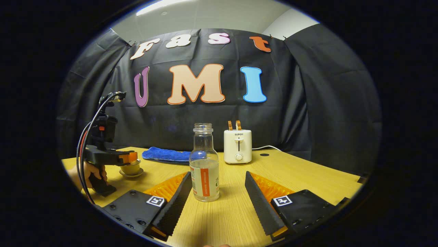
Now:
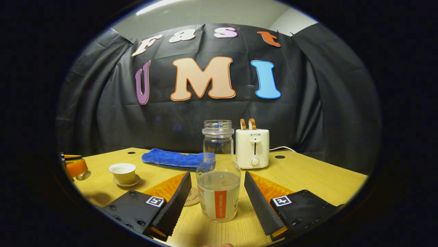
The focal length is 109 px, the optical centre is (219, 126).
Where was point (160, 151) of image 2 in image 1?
[158, 149]
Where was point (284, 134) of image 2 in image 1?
[270, 135]
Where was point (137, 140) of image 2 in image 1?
[136, 140]
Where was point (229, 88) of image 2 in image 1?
[219, 93]
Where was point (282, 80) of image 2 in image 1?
[268, 84]
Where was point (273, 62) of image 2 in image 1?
[262, 68]
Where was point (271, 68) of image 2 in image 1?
[259, 74]
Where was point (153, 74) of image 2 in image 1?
[151, 79]
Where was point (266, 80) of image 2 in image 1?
[254, 85]
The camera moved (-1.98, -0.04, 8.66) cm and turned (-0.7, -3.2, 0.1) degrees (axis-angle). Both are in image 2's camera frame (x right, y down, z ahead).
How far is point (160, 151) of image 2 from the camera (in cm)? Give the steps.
In image 1: (158, 149)
Lens distortion: too large to triangulate
Depth by eye: about 55.6 cm
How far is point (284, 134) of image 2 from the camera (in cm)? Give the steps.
In image 1: (270, 135)
Lens distortion: too large to triangulate
Depth by eye: about 62.9 cm
